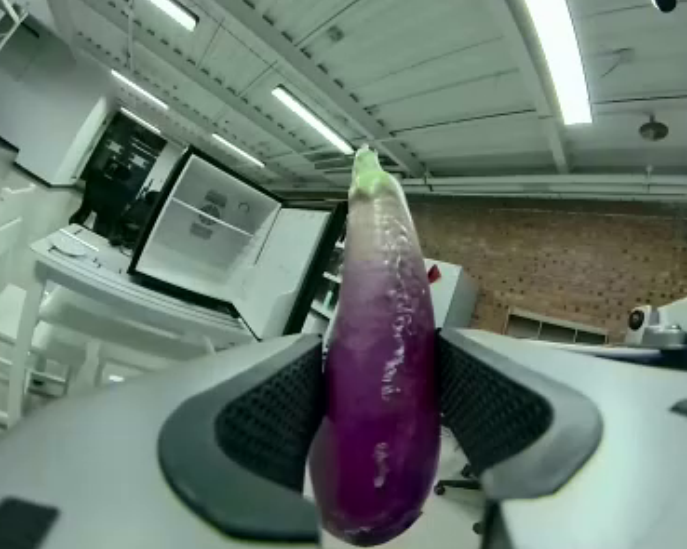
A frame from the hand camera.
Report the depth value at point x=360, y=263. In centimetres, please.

11

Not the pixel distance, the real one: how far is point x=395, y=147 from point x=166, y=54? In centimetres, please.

351

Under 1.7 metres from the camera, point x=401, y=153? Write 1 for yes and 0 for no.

0

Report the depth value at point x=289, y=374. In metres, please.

0.09

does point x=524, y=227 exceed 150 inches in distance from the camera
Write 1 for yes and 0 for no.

0

